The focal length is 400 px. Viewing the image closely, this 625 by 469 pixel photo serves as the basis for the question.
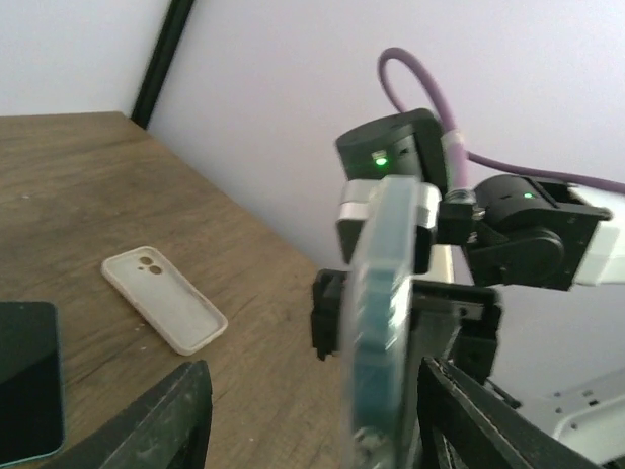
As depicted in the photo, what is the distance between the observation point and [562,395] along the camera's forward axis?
37.8 cm

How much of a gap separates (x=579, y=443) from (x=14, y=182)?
26.44 inches

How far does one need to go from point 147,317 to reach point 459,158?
1.224 ft

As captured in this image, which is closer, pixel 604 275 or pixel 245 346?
pixel 604 275

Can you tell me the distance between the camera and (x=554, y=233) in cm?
24.8

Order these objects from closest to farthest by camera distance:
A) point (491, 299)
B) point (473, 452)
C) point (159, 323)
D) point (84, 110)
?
point (473, 452) < point (491, 299) < point (159, 323) < point (84, 110)

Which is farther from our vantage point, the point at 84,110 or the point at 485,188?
the point at 84,110

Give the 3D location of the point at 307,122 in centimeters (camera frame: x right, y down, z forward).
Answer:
(-0.9, -19.9, 70.5)

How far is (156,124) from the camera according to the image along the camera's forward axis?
0.82 metres

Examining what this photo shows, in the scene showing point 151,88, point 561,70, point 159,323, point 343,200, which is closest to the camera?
point 343,200

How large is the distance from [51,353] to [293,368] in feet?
0.87

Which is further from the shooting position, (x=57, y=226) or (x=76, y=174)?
(x=76, y=174)

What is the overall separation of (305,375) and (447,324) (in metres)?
0.35

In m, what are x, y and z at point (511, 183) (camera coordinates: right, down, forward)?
(0.142, -0.036, 0.283)

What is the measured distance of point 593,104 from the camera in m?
0.55

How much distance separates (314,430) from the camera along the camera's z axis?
0.44 metres

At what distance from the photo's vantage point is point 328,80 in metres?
0.67

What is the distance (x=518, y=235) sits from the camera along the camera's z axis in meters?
0.25

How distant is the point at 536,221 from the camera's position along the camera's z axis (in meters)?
0.25

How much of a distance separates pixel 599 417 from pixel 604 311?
351mm

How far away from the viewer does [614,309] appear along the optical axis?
24.15 inches

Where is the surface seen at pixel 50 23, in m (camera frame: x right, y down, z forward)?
(-0.366, -0.294, 0.551)

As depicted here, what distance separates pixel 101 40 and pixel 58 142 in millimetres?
185
